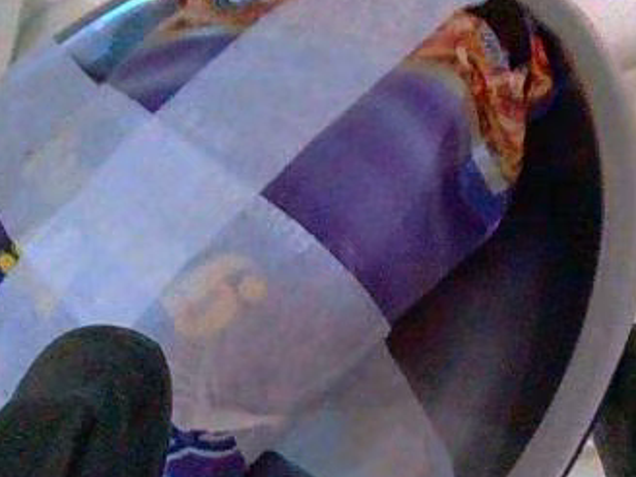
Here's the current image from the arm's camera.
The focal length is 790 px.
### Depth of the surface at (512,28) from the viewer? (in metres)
I'd estimate 0.146 m.

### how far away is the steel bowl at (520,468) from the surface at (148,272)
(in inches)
Best guess: 2.7 in.

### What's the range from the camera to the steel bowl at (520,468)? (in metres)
I'd estimate 0.093 m.

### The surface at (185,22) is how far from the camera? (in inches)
It's roughly 6.7 in from the lens.

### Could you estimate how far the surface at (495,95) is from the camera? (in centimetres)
Somewhere near 14.0 cm.

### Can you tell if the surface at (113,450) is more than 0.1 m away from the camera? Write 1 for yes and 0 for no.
0

